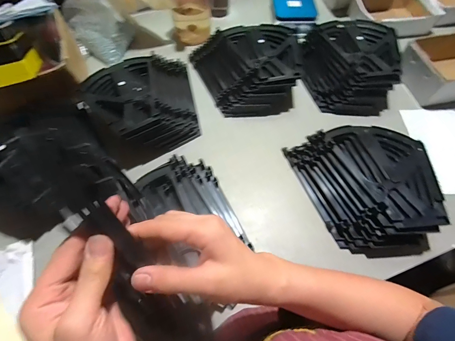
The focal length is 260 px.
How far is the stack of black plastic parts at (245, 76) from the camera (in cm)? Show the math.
Edge pixels: (189, 62), (301, 62)
Real span: about 31.3 cm
Apparent span = 301 - 189 = 112 px
Distance = focal length * real span / apparent span = 260 * 31.3 / 112 = 72.7 cm
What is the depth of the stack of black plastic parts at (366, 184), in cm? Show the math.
Edge pixels: (283, 148), (449, 223)
Real span: about 38.8 cm
Apparent span = sqrt((449 - 283)^2 + (223 - 148)^2) = 182 px
Distance = focal length * real span / apparent span = 260 * 38.8 / 182 = 55.4 cm
